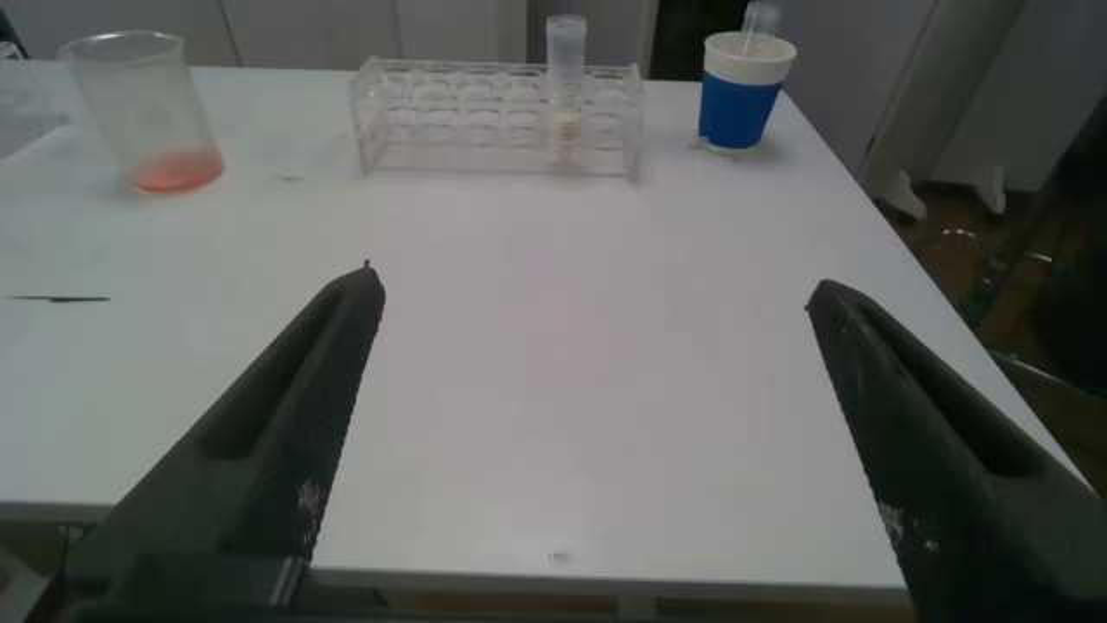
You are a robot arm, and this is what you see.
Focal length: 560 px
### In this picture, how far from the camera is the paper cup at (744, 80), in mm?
It's roughly 475 millimetres from the lens.

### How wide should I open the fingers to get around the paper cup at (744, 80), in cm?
Close to 6 centimetres.

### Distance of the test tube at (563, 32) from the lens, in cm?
Somewhere near 43 centimetres.

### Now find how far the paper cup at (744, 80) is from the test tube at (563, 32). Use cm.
Close to 16 centimetres.

